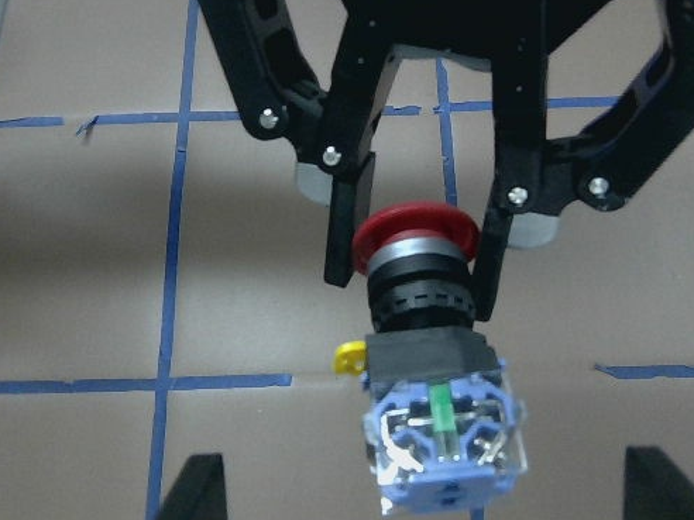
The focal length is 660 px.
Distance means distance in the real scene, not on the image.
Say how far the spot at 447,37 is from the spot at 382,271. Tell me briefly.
It's about 6.4 centimetres.
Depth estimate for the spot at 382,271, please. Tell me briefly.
About 18.0 centimetres.
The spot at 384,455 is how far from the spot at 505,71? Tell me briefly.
roughly 9.1 centimetres
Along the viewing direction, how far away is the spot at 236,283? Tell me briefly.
About 55.2 centimetres.
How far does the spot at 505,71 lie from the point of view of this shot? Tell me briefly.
Somewhere near 15.1 centimetres.
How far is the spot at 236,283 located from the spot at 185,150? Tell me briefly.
Roughly 13.8 centimetres in a straight line.
